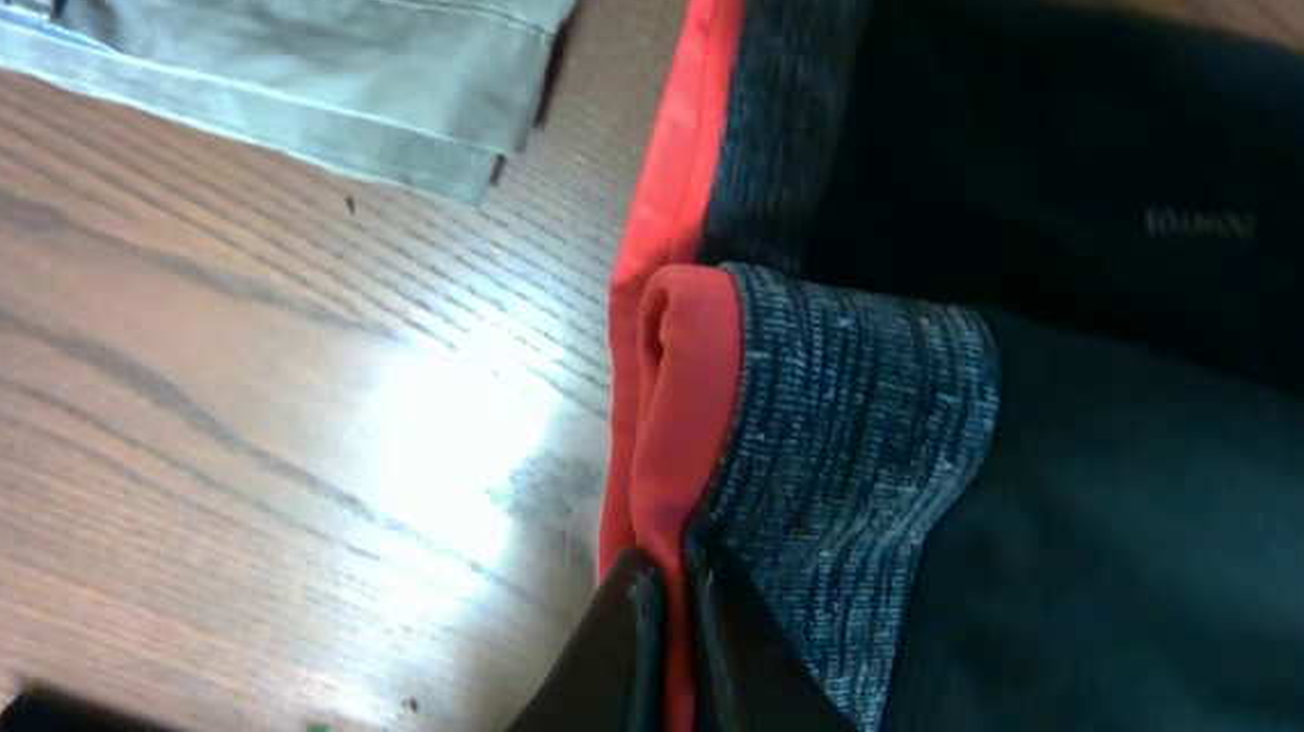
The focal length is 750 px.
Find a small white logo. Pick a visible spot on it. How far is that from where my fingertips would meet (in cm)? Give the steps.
Where the fingertips would meet: at (670, 584), depth ~ 9.5 cm
Small white logo: at (1167, 220), depth ~ 25.1 cm
Forward = object depth - fingertip depth = 25.1 - 9.5 = 15.6 cm
Right of the fingertips ~ 16.8 cm
Down from the fingertips ~ -6.8 cm
Straight-line distance = sqrt(forward**2 + right**2 + down**2) = sqrt(15.6**2 + 16.8**2 + (-6.8)**2) = 23.9 cm
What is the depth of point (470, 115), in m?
0.202
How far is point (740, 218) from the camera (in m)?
0.235
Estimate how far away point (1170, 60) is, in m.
0.237
